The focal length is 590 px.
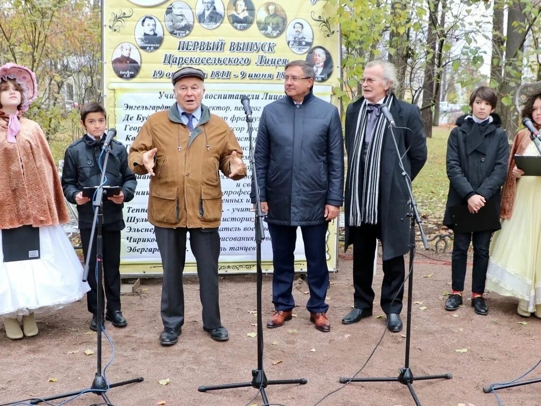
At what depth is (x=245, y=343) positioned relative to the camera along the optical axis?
4479 millimetres

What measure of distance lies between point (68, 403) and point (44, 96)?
5.15 meters

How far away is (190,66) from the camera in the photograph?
18.9 ft

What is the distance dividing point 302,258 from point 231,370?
7.56 feet

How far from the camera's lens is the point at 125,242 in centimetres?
586

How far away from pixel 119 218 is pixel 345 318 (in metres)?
2.03

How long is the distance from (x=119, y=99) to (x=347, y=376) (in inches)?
134

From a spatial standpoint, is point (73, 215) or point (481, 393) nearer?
point (481, 393)

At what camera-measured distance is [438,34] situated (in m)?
7.25

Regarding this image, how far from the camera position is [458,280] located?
532 centimetres

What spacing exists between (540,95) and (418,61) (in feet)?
9.29

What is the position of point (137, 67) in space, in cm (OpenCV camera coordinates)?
(-128, -130, 565)

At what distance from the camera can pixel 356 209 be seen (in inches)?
184

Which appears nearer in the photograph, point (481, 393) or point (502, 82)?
point (481, 393)

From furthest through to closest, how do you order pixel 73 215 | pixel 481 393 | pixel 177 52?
pixel 73 215, pixel 177 52, pixel 481 393

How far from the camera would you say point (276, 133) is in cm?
454

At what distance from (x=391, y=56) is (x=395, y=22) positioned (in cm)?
134

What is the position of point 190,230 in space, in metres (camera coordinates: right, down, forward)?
(-0.61, 0.20, 4.42)

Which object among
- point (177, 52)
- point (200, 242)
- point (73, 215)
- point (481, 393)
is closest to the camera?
point (481, 393)

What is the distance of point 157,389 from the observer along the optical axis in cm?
368

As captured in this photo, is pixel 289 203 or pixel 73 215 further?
pixel 73 215

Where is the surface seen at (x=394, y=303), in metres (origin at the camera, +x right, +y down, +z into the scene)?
(1.02, 0.83, 4.82)

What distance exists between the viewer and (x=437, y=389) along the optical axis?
372cm
